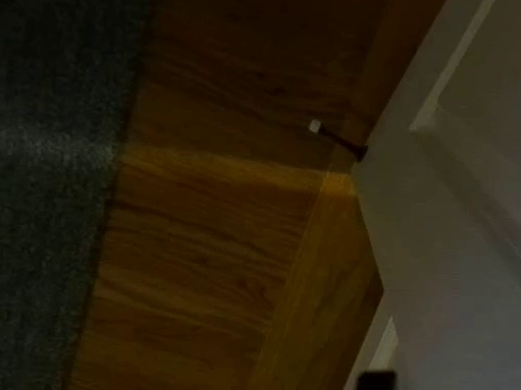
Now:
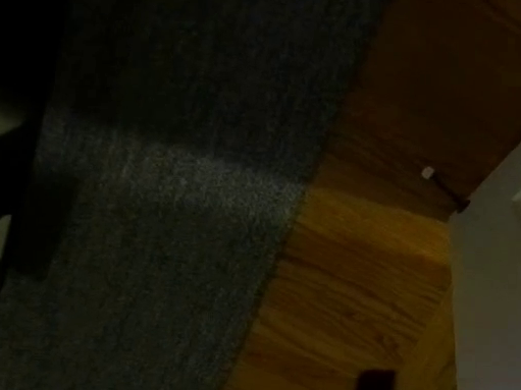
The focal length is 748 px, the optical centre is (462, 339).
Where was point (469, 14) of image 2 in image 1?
out of view
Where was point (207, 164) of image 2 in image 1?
[1, 105]
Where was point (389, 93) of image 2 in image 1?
[203, 0]
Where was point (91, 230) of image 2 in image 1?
out of view
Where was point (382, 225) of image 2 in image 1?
[222, 155]
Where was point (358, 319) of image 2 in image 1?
[214, 265]
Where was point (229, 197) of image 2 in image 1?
[36, 141]
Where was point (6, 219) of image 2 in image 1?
out of view
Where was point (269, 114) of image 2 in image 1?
[65, 38]
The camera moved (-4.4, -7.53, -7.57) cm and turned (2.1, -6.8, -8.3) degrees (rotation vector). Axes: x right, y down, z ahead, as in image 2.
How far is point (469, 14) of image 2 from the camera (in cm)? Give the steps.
Match in image 1: out of view, so can't triangulate
Estimated depth ≈ 100.3 cm
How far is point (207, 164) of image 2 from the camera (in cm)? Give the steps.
Match in image 1: (1, 105)
Lens distortion: small
With the camera's turn undone = (1, 105) rotated by (-2.1, 6.8, 8.3) degrees = (153, 94)
Parallax in y = 94 - 164 = -70 px
Pixels from centre = 94 - 339 = -245 px
Depth = (focal length × move down - pixels from centre × move ahead) / parallax = (748 × (-7.53) - (-245) × (-7.57)) / (-70) = (-5632.44 - 1854.65) / (-70) = -7487.09 / (-70) = 107.0 cm
